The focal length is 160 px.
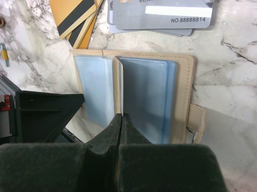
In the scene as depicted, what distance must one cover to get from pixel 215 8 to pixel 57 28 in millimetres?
199

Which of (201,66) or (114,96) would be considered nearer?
(201,66)

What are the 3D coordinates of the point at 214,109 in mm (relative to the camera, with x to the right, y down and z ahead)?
(67, 10, 124)

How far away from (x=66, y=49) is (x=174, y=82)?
173 mm

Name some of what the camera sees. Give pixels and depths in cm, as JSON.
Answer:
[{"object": "card holder", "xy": [183, 92], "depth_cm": 13.3}]

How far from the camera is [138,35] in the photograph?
149 millimetres

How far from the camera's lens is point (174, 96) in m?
0.139

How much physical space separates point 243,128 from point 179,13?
0.318 feet

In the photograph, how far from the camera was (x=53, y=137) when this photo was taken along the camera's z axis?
18.8 centimetres

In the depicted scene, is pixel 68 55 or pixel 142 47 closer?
pixel 142 47

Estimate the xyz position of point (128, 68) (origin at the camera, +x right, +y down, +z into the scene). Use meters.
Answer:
(-0.001, -0.029, 0.160)

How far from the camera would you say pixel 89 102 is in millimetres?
221

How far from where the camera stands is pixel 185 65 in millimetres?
125

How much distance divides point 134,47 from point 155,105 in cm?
6.0

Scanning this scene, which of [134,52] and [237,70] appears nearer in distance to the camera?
[237,70]

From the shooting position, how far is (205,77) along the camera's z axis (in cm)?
12.2

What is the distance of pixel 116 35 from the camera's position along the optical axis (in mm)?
165

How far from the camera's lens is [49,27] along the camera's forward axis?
0.797ft
